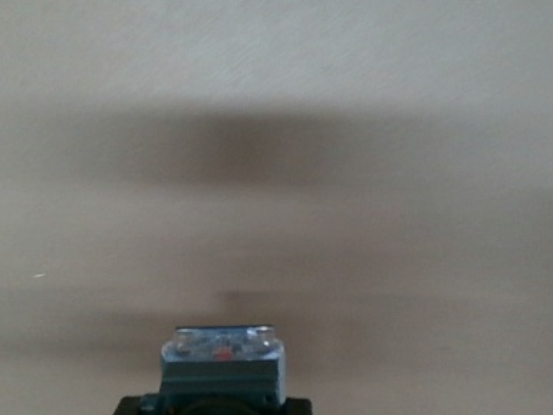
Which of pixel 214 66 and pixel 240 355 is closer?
pixel 240 355

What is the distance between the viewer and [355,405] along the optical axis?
0.25m

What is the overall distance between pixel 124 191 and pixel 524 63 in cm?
16.6

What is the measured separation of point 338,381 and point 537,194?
0.12 m

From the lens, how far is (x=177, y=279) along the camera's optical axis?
0.766ft

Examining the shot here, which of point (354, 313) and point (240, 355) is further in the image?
point (354, 313)

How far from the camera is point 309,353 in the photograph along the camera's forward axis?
0.789 feet

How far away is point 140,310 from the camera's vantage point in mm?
236

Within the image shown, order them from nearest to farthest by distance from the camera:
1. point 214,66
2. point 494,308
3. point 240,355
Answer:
point 240,355 < point 214,66 < point 494,308

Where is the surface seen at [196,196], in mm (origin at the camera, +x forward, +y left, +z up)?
(227, 33, 4)

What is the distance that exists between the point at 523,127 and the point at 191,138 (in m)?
0.13

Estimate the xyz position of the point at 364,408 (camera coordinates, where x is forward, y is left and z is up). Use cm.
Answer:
(24.6, -3.9, -9.0)

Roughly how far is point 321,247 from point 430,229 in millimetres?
46

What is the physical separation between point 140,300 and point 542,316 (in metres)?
0.17

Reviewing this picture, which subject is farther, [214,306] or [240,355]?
[214,306]

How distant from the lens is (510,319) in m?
0.24

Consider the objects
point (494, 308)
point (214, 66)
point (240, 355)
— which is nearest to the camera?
point (240, 355)

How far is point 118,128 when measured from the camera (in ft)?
0.73

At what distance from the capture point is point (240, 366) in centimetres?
15.4

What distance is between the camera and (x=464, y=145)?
0.23 meters

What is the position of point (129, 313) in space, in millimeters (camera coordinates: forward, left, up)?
(236, 63, -46)

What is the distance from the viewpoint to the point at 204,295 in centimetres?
23.5
